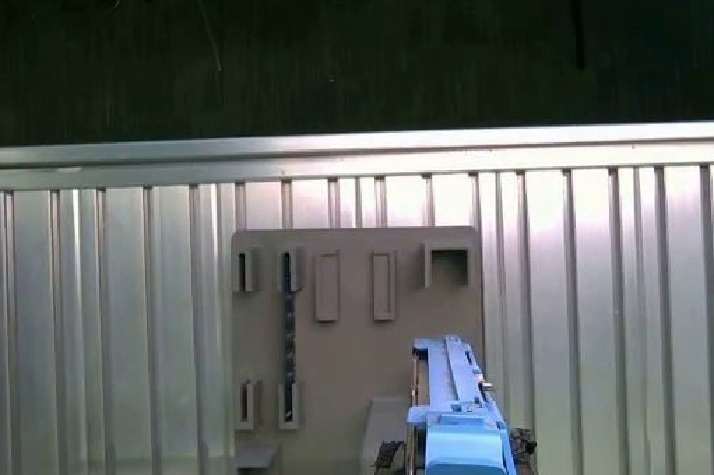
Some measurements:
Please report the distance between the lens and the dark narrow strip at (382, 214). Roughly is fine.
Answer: 467 millimeters
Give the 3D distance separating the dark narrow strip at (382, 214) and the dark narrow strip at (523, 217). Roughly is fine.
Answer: 119 millimeters
